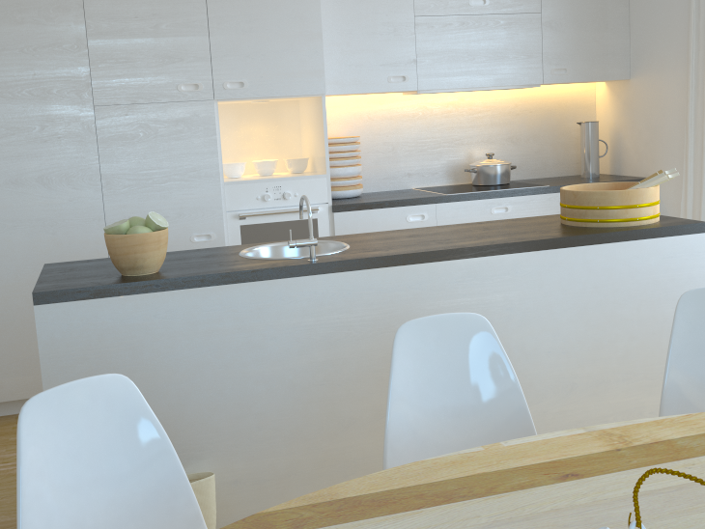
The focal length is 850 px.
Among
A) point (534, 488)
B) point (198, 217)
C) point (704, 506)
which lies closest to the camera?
point (704, 506)

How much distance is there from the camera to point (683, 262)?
3206 mm

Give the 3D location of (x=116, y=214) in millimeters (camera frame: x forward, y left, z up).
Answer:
(4345, 1206, 254)

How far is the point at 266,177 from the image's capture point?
4.71m

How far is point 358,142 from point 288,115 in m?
0.46

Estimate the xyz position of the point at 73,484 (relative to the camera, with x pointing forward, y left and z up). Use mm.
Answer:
(1767, 574, -453)

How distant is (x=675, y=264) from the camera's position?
3197 millimetres

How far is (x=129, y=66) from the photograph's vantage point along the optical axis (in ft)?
14.0

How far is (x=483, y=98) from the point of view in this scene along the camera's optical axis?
5445 mm

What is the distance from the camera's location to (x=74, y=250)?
4.31 metres

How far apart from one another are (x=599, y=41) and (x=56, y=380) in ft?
12.8

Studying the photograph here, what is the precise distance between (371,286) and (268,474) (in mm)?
715

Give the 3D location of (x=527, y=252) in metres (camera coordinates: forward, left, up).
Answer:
(3.02, -0.62, 0.04)

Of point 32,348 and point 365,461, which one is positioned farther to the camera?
point 32,348

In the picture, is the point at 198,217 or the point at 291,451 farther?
the point at 198,217

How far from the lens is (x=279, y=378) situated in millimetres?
2828

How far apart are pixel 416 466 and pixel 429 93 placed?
382 centimetres

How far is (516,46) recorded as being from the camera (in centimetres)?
504

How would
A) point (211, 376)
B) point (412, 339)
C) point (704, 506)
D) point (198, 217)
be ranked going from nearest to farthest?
point (704, 506) < point (412, 339) < point (211, 376) < point (198, 217)

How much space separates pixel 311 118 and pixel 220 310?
2.33 metres

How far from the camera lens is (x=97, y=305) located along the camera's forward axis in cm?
263

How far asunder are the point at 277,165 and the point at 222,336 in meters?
2.51

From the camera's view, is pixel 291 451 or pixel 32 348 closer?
pixel 291 451
